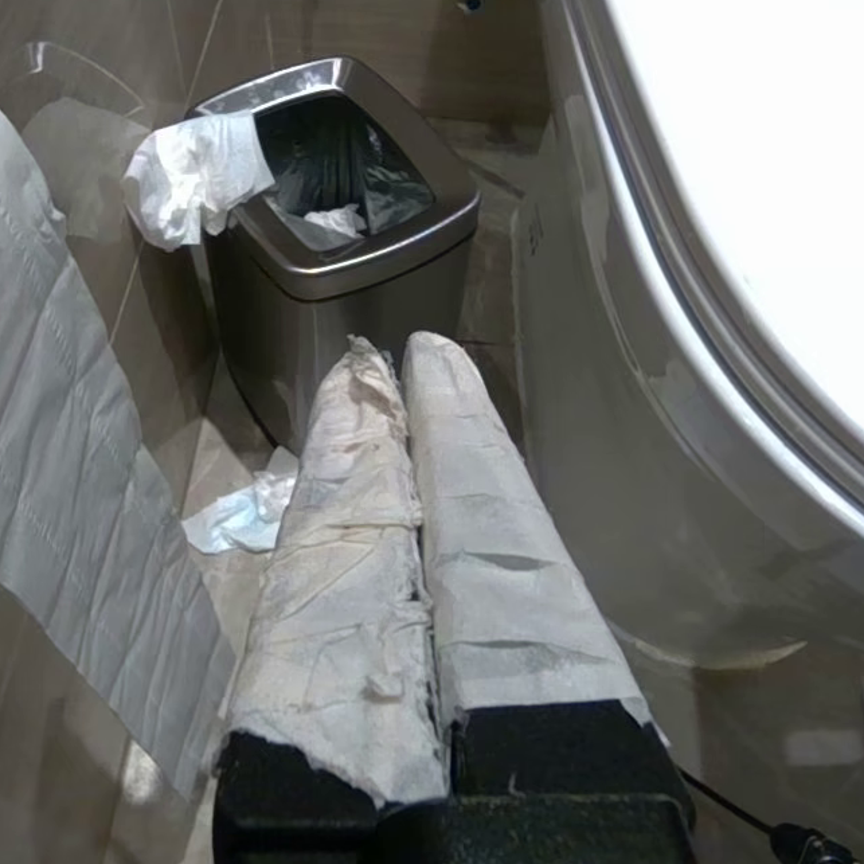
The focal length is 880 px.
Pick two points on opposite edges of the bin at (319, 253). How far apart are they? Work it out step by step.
Physical size ≈ 20.4 cm
Edge pixels: (210, 271), (474, 230)
Size in the image = √((474 − 210)² + (271 − 230)²) = 267 px
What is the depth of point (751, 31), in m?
0.467
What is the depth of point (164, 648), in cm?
40.8
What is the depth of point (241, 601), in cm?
74.5
